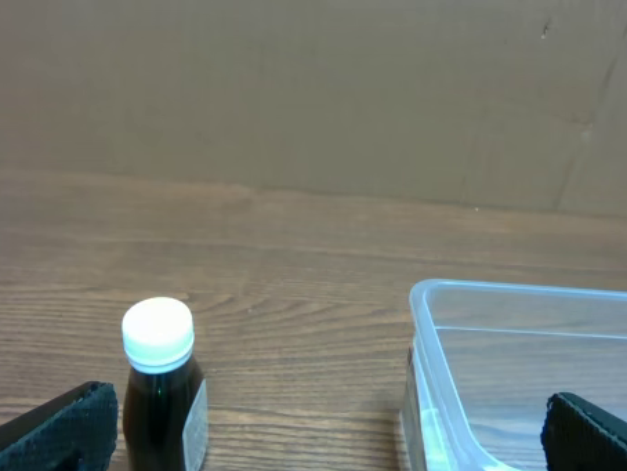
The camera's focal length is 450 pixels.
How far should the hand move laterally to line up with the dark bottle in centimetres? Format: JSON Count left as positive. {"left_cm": 7.2}
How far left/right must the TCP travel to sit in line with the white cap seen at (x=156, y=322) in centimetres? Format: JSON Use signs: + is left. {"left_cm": 7.6}
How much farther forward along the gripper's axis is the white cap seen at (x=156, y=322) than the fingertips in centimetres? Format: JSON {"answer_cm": 9.5}
